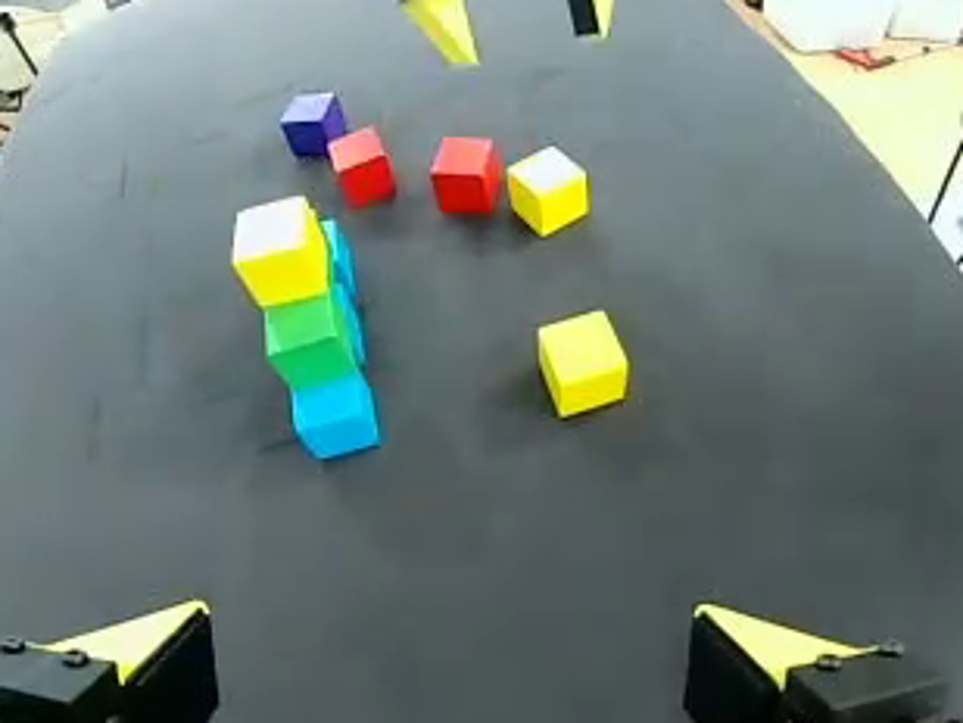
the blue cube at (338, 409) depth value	27.6 centimeters
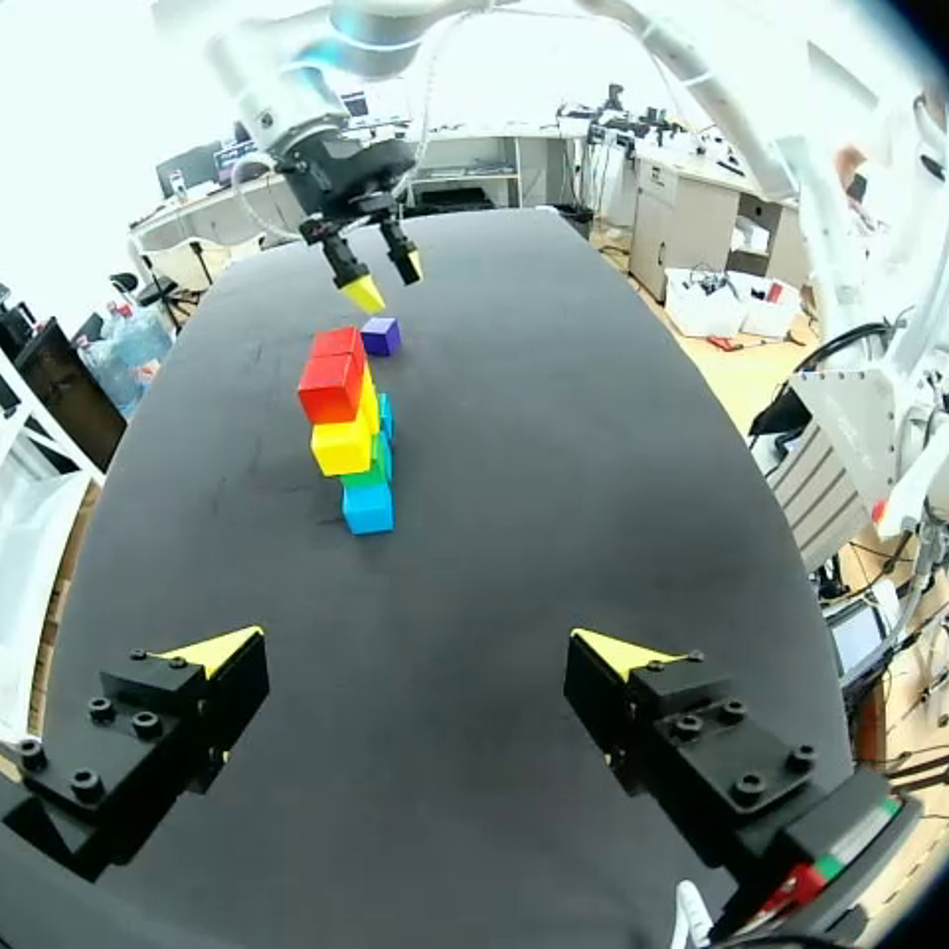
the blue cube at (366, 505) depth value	28.8 centimeters
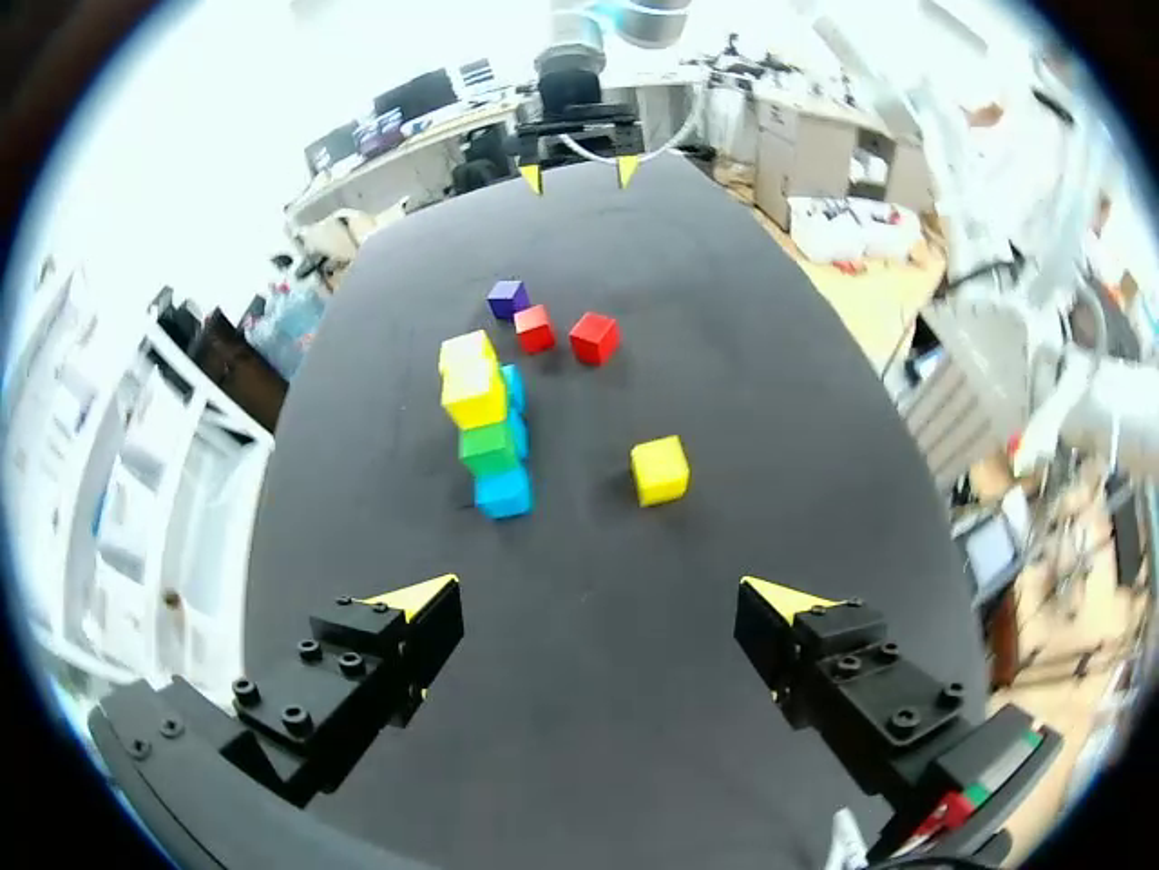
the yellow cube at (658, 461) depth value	25.4 centimeters
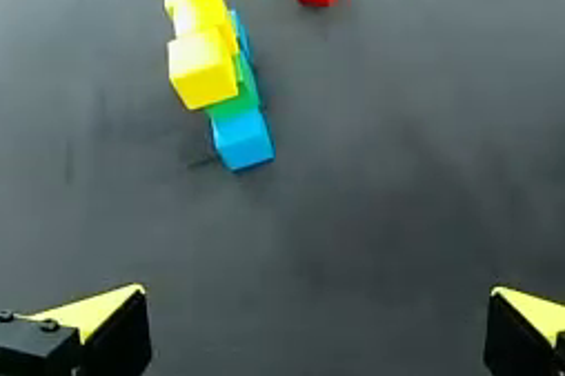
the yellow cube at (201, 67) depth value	24.3 centimeters
